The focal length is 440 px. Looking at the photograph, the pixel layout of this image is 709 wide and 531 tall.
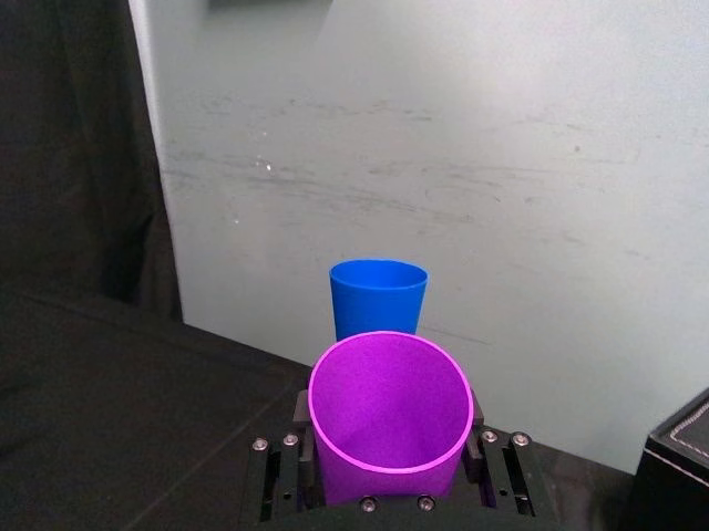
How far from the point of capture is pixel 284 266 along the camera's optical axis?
0.85 meters

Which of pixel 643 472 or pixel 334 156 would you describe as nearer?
pixel 643 472

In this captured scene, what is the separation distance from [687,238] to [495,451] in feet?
1.73

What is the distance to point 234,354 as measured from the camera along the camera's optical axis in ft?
1.72

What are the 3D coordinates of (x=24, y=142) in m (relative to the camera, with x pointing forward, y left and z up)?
(0.731, 0.556, 0.211)

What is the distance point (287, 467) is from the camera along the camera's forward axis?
0.13m

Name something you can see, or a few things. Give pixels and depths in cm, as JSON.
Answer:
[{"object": "blue cup", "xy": [377, 300], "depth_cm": 25.8}, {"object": "purple cup", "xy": [389, 418], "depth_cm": 17.3}]

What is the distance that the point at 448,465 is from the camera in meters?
0.12

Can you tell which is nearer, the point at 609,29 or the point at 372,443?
the point at 372,443

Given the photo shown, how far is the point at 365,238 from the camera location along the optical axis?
0.74m

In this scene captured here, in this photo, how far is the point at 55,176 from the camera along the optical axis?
778 mm

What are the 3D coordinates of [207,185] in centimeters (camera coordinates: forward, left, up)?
(90.0, 30.2, 16.8)

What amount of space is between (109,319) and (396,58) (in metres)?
0.55

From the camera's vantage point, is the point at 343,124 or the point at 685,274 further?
the point at 343,124

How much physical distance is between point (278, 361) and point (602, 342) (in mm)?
439

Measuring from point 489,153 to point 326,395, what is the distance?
53.0 centimetres

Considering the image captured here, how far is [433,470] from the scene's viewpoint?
12.0cm

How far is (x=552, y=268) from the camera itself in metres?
0.60
